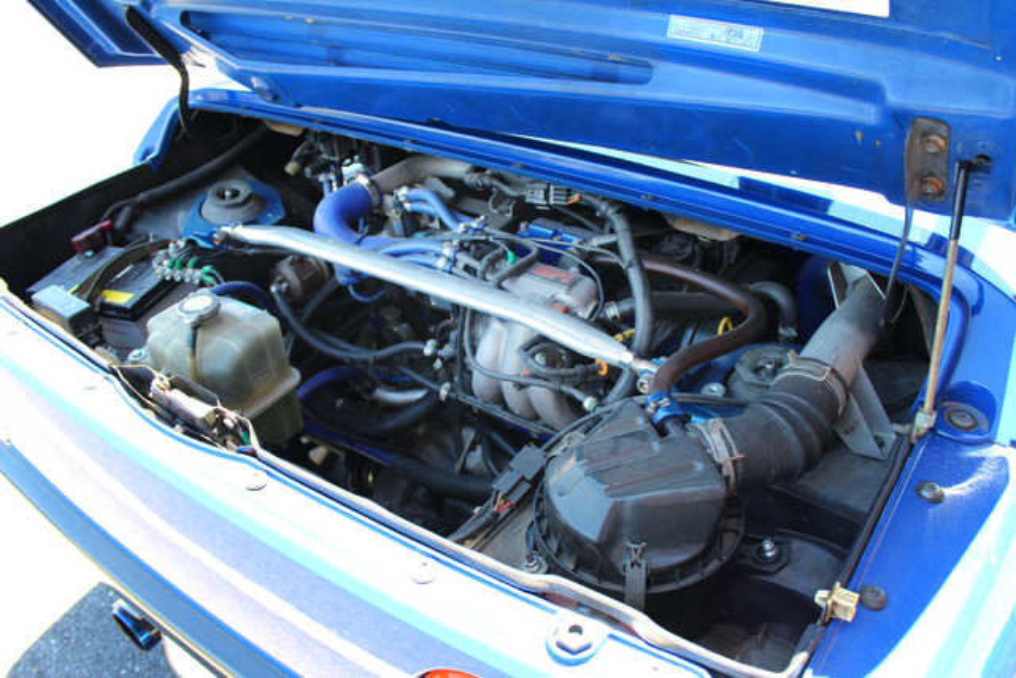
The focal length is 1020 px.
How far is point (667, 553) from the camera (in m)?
1.111
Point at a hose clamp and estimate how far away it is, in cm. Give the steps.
Location: (816, 375)
Edge pixels: (788, 359), (848, 394)
Apparent span = √((848 - 788)² + (394 - 359)²) = 69 px
Actual span ≈ 8.5 cm
Distance from the camera = focal length × actual span / apparent span = 1020 × 8.5 / 69 = 125.7 cm
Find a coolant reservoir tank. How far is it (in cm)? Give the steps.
Location: (232, 359)
Edge pixels: (167, 308), (302, 418)
Apparent span = √((302 - 167)² + (418 - 308)²) = 174 px
Actual span ≈ 25.3 cm
Distance from the camera = focal length × actual span / apparent span = 1020 × 25.3 / 174 = 148.3 cm
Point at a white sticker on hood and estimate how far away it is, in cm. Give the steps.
Location: (715, 32)
Edge pixels: (669, 26), (761, 40)
Apparent span = √((761 - 669)² + (40 - 26)²) = 93 px
Actual span ≈ 10.9 cm
Distance from the camera = focal length × actual span / apparent span = 1020 × 10.9 / 93 = 119.5 cm
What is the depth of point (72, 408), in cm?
124.5
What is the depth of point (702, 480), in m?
1.105
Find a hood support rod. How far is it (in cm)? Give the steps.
Location: (945, 294)
Edge pixels: (916, 440), (970, 161)
Apparent span = √((970 - 916)² + (440 - 161)²) = 284 px
Actual span ≈ 31.6 cm
Distance from the camera = focal length × actual span / apparent span = 1020 × 31.6 / 284 = 113.5 cm
